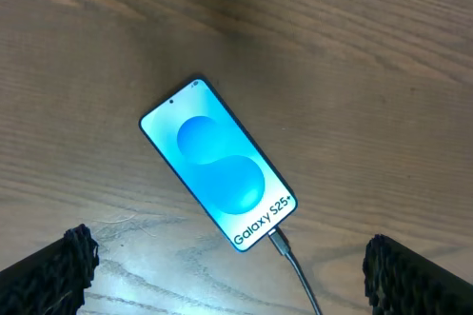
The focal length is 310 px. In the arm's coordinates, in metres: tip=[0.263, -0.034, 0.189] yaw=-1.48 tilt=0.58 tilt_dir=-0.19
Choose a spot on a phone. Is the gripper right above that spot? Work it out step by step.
Phone: at (218, 177)
Spot straight below the gripper: (191, 199)
Gap right in the image ≈ 0.023 m
Gap up in the image ≈ 0.021 m
Image right, in the arm's axes = (cos(yaw), sin(yaw)) = (cos(-1.48), sin(-1.48)) = (0.091, -0.996)
Image up, in the arm's axes = (-sin(yaw), cos(yaw)) = (0.996, 0.091)
Move = gap right × image right + gap up × image up = 0.023 × (0.091, -0.996) + 0.021 × (0.996, 0.091) = (0.023, -0.021) m
Target = tip + move = (0.263, -0.034) + (0.023, -0.021) = (0.286, -0.055) m
Distance to move = √(0.023² + (-0.021)²) = 0.031 m
Lined up (within 0.02 m)? 0.031 ≥ 0.02, so no
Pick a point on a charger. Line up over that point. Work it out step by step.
Charger: at (280, 242)
Spot straight below the gripper: (191, 199)
Gap right in the image ≈ 0.086 m
Gap up in the image ≈ -0.041 m
Image right, in the arm's axes = (cos(yaw), sin(yaw)) = (cos(-1.48), sin(-1.48)) = (0.091, -0.996)
Image up, in the arm's axes = (-sin(yaw), cos(yaw)) = (0.996, 0.091)
Move = gap right × image right + gap up × image up = 0.086 × (0.091, -0.996) + (-0.041) × (0.996, 0.091) = (-0.033, -0.089) m
Target = tip + move = (0.263, -0.034) + (-0.033, -0.089) = (0.230, -0.123) m
Distance to move = √((-0.033)² + (-0.089)²) = 0.095 m
Already lined up (within 0.02 m)? 0.095 ≥ 0.02, so no
